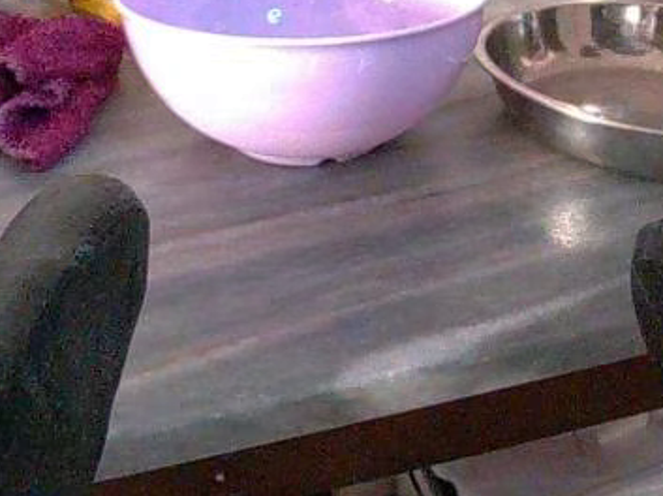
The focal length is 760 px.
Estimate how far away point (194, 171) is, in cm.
29.1
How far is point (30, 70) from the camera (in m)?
0.31
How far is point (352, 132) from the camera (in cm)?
27.4
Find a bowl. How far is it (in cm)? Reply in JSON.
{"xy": [303, 46], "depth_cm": 24.0}
